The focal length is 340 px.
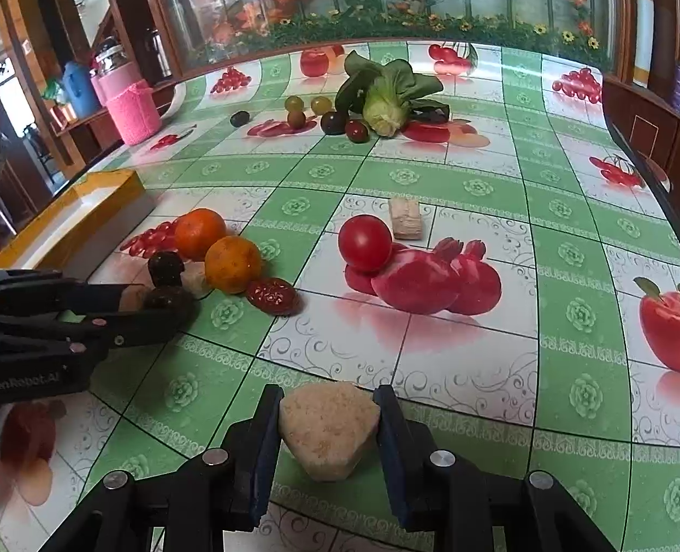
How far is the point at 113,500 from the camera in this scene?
4.9cm

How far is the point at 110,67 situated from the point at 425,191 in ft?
1.720

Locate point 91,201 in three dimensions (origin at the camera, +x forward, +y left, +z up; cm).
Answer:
(32.4, 30.3, 10.0)

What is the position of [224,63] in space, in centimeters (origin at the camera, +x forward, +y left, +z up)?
(112.6, 45.6, 89.3)

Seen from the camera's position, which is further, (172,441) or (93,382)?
(93,382)

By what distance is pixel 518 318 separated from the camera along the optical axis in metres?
0.151

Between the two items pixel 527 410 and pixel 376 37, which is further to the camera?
pixel 376 37

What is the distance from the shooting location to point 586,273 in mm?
164

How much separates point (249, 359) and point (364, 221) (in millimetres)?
91

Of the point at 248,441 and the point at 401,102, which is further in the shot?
the point at 401,102

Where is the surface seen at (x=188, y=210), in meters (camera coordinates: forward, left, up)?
(0.260, 0.127, 0.058)

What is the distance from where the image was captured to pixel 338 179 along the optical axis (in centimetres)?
25.6

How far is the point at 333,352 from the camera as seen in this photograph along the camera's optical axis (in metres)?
0.153

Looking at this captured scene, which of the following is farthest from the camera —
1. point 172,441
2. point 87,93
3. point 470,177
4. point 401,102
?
point 87,93

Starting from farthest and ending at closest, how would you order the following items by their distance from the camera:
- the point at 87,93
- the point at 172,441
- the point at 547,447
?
the point at 87,93 > the point at 172,441 > the point at 547,447

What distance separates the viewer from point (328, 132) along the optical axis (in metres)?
0.322

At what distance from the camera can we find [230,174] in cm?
29.2

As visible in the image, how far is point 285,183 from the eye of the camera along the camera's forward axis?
0.263 m

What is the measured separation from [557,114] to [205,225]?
1.421 ft

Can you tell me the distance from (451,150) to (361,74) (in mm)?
122

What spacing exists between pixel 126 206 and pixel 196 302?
5.49 inches

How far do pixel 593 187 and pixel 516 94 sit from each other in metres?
0.209

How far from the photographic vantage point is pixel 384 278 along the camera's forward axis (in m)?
0.181
